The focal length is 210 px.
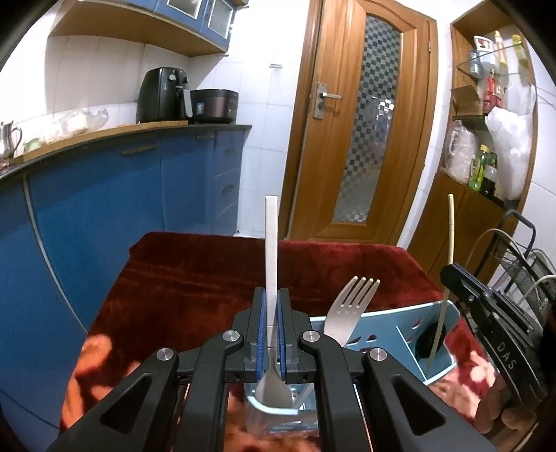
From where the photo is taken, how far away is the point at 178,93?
2.420ft

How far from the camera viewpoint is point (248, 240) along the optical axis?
40.4cm

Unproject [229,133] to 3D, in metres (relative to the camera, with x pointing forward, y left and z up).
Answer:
(1.057, 0.237, 0.570)

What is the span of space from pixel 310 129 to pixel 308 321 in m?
0.992

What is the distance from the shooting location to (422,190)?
1.115m

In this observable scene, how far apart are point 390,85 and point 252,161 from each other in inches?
38.83

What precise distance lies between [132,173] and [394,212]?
139.0cm

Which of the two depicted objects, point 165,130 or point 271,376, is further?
point 165,130

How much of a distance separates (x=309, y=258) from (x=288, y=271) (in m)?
0.059

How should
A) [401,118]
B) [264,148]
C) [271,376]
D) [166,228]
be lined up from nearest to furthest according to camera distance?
[271,376], [166,228], [401,118], [264,148]

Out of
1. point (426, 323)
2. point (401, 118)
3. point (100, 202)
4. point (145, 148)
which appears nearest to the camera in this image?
point (426, 323)

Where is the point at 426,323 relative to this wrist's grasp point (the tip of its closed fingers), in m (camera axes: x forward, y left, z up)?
(0.029, -0.151, -0.049)

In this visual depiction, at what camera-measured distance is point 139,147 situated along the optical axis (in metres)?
0.498

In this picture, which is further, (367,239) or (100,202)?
(367,239)

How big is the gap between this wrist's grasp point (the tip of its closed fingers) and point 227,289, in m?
0.172

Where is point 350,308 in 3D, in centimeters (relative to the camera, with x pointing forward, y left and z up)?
(12.4, -4.8, -4.4)

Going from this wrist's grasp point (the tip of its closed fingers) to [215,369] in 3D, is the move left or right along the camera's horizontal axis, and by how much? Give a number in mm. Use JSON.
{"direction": "left", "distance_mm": 18}

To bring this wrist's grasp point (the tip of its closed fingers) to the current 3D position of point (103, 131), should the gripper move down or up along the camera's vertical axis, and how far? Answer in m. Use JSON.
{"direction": "up", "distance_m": 0.289}

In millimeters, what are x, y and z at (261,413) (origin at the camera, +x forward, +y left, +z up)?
(77, 5, -83)

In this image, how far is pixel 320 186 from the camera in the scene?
106.9 cm

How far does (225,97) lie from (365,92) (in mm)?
743

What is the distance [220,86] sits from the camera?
44.20 inches

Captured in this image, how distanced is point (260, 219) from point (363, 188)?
0.749 meters

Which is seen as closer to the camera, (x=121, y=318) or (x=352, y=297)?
(x=352, y=297)

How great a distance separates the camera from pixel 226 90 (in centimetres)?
95.0

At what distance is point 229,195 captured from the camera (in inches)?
51.40

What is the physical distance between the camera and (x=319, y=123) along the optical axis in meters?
0.891
